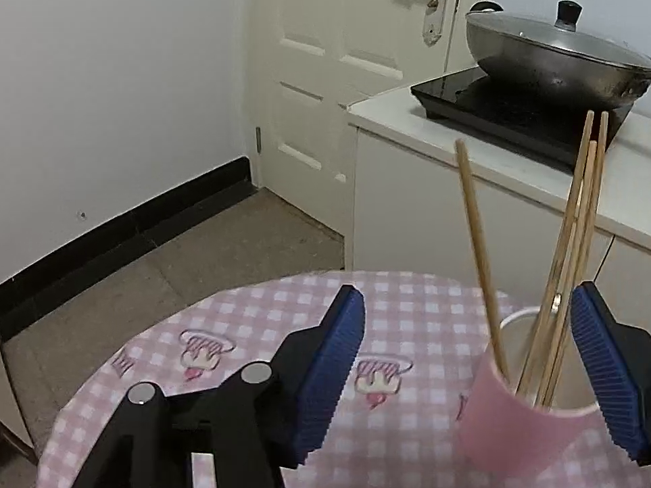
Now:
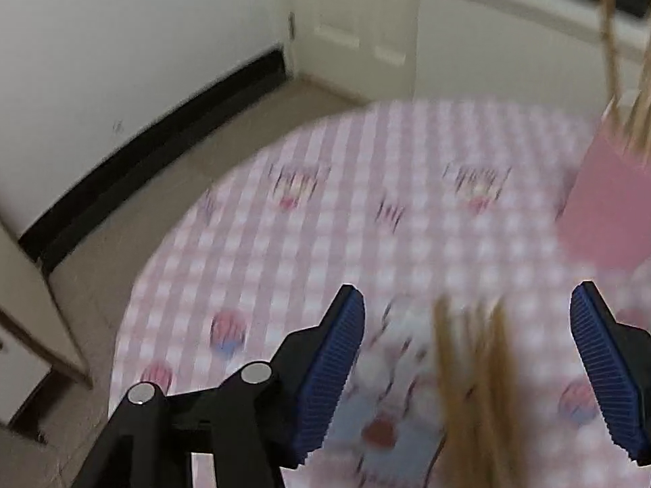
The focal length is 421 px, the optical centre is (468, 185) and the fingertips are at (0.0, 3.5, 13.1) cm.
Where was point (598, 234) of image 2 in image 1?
[491, 451]
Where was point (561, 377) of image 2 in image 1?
out of view
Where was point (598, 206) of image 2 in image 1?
[489, 428]
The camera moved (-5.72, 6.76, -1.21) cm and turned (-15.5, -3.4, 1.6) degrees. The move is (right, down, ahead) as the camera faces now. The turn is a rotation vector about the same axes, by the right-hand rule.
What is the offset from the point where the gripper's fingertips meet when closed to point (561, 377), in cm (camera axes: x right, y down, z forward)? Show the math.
Match in image 1: out of view, so can't triangulate
Estimated depth ~ 23.8 cm
Right of the camera ~ 5.8 cm
Down from the camera ~ 12.0 cm
Offset = (right, down, depth) - fingertips = (5.8, 12.0, 23.8) - (0.0, 3.5, 13.1) = (5.8, 8.5, 10.7) cm
Would the fingertips close on that exact spot? no
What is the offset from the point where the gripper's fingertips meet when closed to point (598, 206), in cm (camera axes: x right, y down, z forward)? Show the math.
Match in image 1: (489, 428)
Lens distortion: too large to triangulate
Estimated depth ~ 26.7 cm
Right of the camera ~ 8.6 cm
Down from the camera ~ 1.4 cm
Offset = (right, down, depth) - fingertips = (8.6, 1.4, 26.7) - (0.0, 3.5, 13.1) = (8.6, -2.1, 13.6) cm
Would the fingertips close on that exact spot? no
